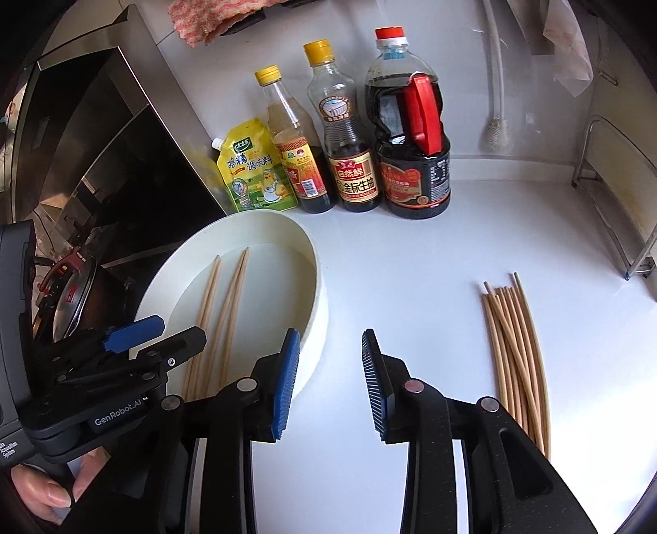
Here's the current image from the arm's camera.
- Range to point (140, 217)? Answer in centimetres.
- Around 44.3 cm.
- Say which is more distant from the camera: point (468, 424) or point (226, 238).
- Looks like point (226, 238).
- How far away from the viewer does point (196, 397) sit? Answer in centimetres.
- Its depth is about 24.7 cm.
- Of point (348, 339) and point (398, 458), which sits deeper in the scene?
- Point (348, 339) is further away.
